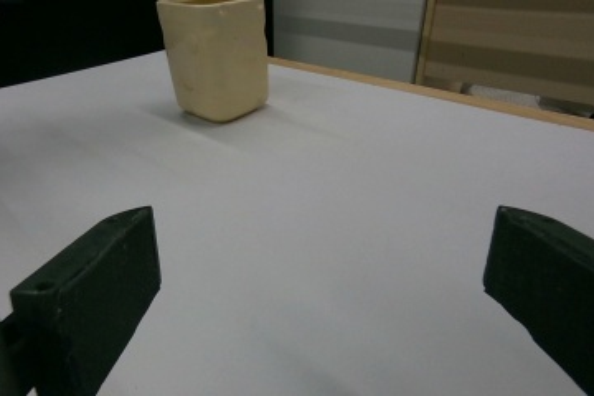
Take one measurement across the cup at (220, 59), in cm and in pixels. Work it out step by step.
True span: about 9.7 cm
Edges: (168, 62), (265, 57)
Apparent span = sqrt((265 - 168)^2 + (62 - 57)^2) = 97 px
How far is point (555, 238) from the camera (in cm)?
7.2
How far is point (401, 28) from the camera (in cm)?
139.9
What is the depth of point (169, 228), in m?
0.230
